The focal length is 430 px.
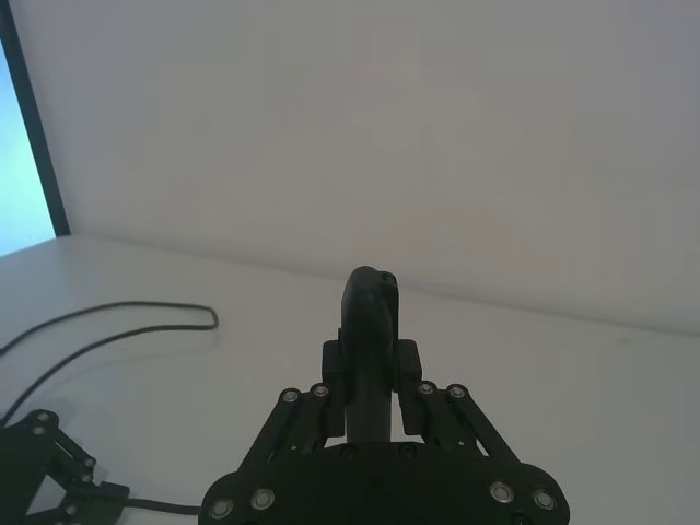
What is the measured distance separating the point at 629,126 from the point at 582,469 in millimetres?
374

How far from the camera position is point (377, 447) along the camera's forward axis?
0.116m

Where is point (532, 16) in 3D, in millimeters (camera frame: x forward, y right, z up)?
(465, 197, 269)

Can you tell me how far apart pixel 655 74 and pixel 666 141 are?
0.247 feet

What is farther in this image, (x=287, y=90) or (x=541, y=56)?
(x=287, y=90)

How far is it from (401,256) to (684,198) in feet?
1.150

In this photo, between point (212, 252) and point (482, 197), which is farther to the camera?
point (212, 252)

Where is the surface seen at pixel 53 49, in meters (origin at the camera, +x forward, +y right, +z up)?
(0.640, -0.450, 0.320)

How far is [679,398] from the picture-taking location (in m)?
0.441

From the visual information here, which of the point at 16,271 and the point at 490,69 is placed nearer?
the point at 490,69

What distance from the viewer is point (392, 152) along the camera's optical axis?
1.874ft

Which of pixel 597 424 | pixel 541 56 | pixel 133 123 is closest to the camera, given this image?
pixel 597 424

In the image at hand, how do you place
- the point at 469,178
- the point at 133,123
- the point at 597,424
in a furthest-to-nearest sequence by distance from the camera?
the point at 133,123 → the point at 469,178 → the point at 597,424

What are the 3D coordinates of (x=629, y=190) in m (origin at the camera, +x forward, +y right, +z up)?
(0.514, 0.334, 0.087)

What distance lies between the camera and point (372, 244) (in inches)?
25.10

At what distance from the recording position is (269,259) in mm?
691

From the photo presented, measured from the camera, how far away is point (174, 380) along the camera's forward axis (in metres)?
0.431

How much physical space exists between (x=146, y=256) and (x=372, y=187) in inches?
14.42

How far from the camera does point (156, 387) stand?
1.382 feet

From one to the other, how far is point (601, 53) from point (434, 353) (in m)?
0.376

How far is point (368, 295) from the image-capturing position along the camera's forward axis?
15.4 cm

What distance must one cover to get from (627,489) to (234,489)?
0.375 m

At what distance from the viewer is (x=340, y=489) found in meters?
0.103
